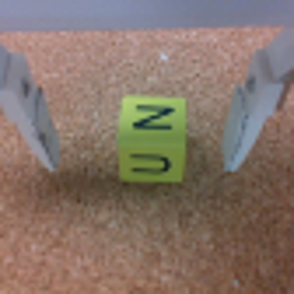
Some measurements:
Question: Could you tell me the width of the block?
Answer: roughly 3.3 cm

Question: Range to the block?
Answer: It's roughly 18.1 cm from the lens.

